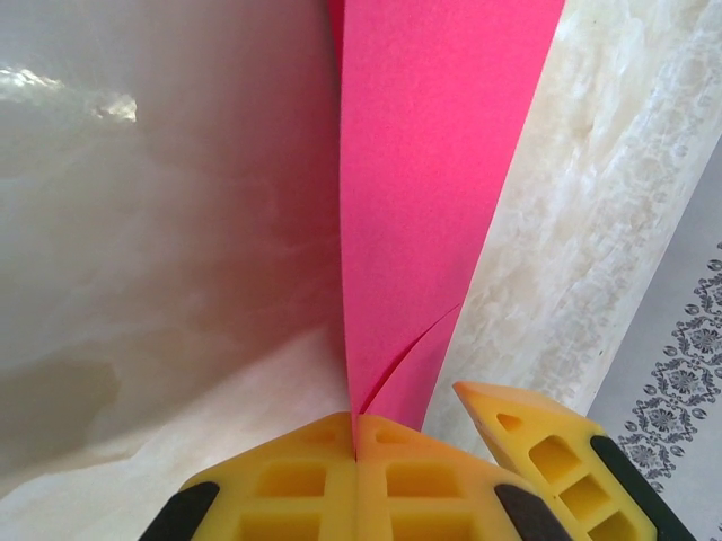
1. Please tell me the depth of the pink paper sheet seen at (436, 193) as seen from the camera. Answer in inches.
4.9 in
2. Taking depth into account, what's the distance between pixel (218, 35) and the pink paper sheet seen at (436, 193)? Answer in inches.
2.9 in
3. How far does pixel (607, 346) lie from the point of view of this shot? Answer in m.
0.463 m
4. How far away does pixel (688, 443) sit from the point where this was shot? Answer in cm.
57.2 cm
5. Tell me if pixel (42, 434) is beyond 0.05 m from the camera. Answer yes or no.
yes
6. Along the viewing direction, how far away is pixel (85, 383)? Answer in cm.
7.7 cm
